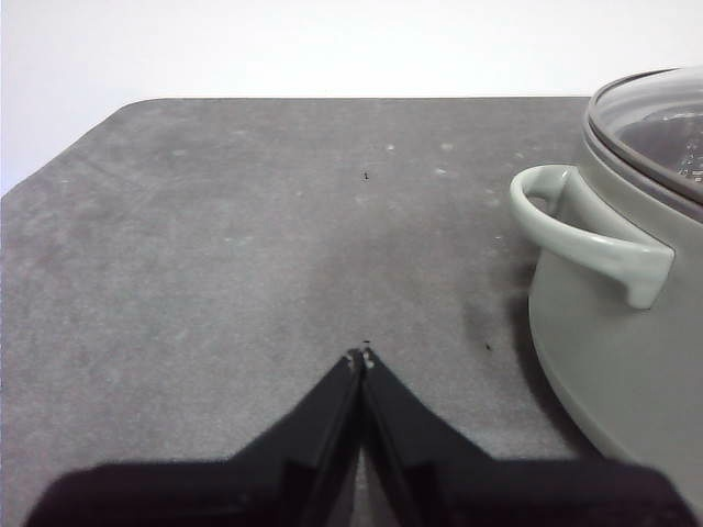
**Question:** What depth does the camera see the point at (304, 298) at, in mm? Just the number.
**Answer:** 337

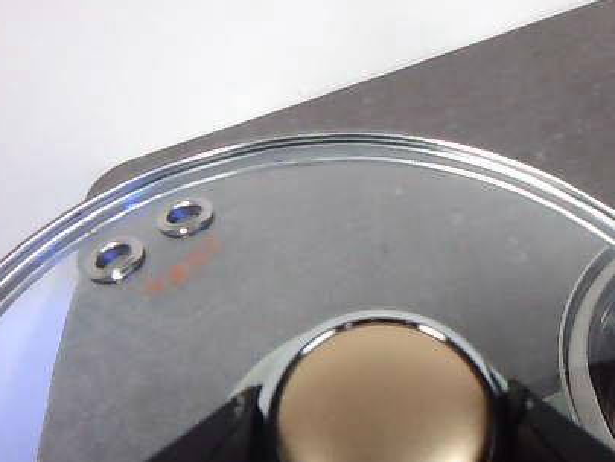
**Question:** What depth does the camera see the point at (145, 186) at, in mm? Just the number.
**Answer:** 225

